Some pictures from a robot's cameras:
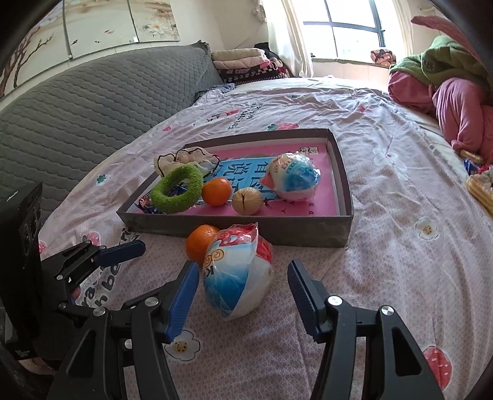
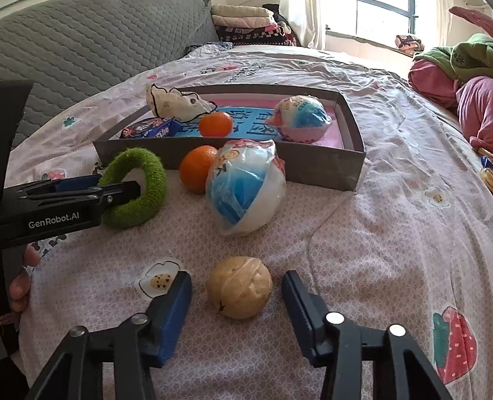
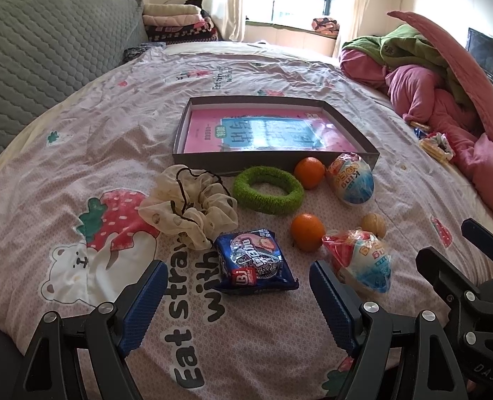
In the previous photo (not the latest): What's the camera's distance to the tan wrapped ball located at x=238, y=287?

The depth of the tan wrapped ball located at x=238, y=287 is 0.098 m.

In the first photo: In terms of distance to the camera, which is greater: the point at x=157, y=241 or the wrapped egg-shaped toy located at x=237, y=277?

Of the point at x=157, y=241 and the wrapped egg-shaped toy located at x=237, y=277, the one farther from the camera is the point at x=157, y=241.

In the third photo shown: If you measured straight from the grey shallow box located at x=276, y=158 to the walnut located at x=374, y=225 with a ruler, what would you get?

The grey shallow box located at x=276, y=158 and the walnut located at x=374, y=225 sit about 0.143 m from each other.

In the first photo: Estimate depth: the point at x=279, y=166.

The point at x=279, y=166 lies at roughly 0.183 m from the camera.

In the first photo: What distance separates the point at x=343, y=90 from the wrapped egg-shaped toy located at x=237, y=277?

The wrapped egg-shaped toy located at x=237, y=277 lies at a distance from the point at x=343, y=90 of about 0.884 m.

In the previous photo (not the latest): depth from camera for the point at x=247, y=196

The point at x=247, y=196 is at a depth of 0.112 m.

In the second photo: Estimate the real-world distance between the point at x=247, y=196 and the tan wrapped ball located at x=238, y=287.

Measured point to point, the point at x=247, y=196 and the tan wrapped ball located at x=238, y=287 are 0.045 m apart.

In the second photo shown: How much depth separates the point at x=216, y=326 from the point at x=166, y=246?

The depth of the point at x=166, y=246 exceeds that of the point at x=216, y=326 by 0.039 m.

